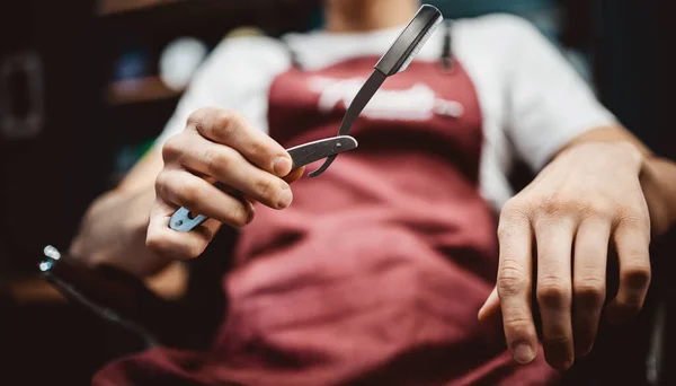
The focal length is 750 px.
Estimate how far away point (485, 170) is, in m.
0.942
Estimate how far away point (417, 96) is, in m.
0.880
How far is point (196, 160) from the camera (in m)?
0.607
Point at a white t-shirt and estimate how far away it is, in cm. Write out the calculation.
Position in the image: (489, 59)
Edges: (202, 66), (614, 120)
Apparent span = sqrt((614 - 202)^2 + (120 - 66)^2) = 416 px
Physical span: about 54.8 cm
Depth = focal length * physical span / apparent span = 750 * 54.8 / 416 = 98.8 cm
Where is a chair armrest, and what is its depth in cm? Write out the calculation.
Position in the image: (115, 298)
Edges: (42, 261), (184, 334)
Apparent span = sqrt((184 - 42)^2 + (334 - 261)^2) = 160 px
Physical span: about 16.8 cm
Depth = focal length * physical span / apparent span = 750 * 16.8 / 160 = 78.8 cm
